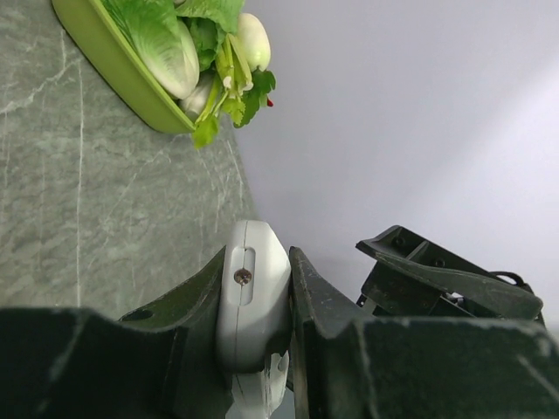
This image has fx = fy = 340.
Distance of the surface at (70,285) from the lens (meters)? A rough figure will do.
0.35
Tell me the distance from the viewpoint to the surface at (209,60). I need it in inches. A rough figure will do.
19
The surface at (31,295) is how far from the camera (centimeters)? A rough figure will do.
31
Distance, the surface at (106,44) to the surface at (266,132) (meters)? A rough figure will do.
0.43
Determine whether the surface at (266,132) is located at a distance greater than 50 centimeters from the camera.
Yes
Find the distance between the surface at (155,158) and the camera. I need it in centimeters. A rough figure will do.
51
